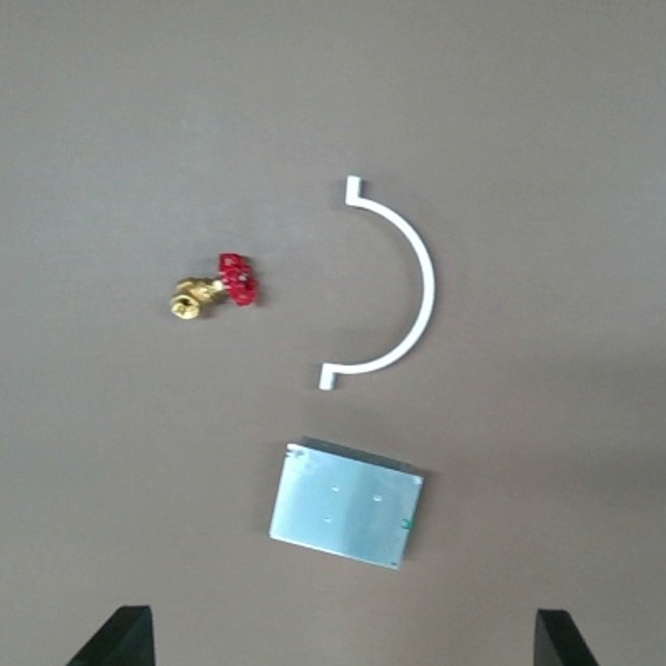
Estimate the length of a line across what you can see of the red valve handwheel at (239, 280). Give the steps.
Actual size: about 4.7 cm
Endpoints: (229, 254), (248, 304)
Size in pixels = sqrt((248 - 229)^2 + (304 - 254)^2) = 53 px
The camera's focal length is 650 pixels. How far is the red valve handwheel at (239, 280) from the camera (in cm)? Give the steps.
Depth = focal length * actual size / size in pixels = 650 * 4.7 / 53 = 57.6 cm
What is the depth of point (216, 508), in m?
0.666
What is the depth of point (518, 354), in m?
0.620
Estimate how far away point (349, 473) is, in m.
0.614
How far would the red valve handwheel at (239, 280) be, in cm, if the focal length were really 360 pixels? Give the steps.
Depth = focal length * actual size / size in pixels = 360 * 4.7 / 53 = 31.9 cm
